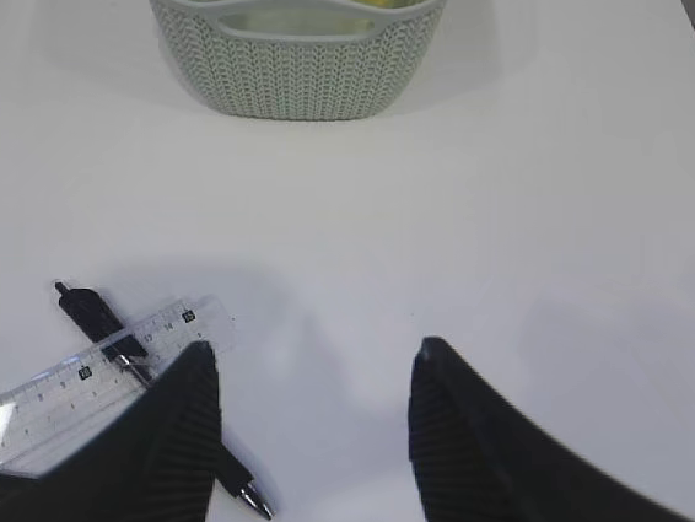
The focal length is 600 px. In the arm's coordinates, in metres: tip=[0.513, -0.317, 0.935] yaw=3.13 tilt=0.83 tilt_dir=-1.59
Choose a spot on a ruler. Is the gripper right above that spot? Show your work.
Ruler: at (59, 394)
Where the gripper would land: (300, 430)
Gap right in the picture ≈ -0.104 m
Gap up in the picture ≈ 0.016 m
Picture right, in the arm's axes = (cos(yaw), sin(yaw)) = (cos(3.13), sin(3.13)) = (-1.000, 0.012)
Picture up, in the arm's axes = (-sin(yaw), cos(yaw)) = (-0.012, -1.000)
Move = gap right × picture right + gap up × picture up = -0.104 × (-1.000, 0.012) + 0.016 × (-0.012, -1.000) = (0.104, -0.017) m
Target = tip + move = (0.513, -0.317) + (0.104, -0.017) = (0.617, -0.334) m
Length of the move = √(0.104² + (-0.017)²) = 0.105 m
Lined up (within 0.02 m)? 0.105 ≥ 0.02, so no
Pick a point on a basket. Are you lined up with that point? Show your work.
Basket: at (292, 46)
Where the gripper would land: (300, 430)
Gap right in the picture ≈ -0.005 m
Gap up in the picture ≈ 0.165 m
Picture right, in the arm's axes = (cos(yaw), sin(yaw)) = (cos(3.13), sin(3.13)) = (-1.000, 0.012)
Picture up, in the arm's axes = (-sin(yaw), cos(yaw)) = (-0.012, -1.000)
Move = gap right × picture right + gap up × picture up = -0.005 × (-1.000, 0.012) + 0.165 × (-0.012, -1.000) = (0.003, -0.165) m
Target = tip + move = (0.513, -0.317) + (0.003, -0.165) = (0.516, -0.482) m
Length of the move = √(0.003² + (-0.165)²) = 0.165 m
Lined up (within 0.02 m)? 0.165 ≥ 0.02, so no
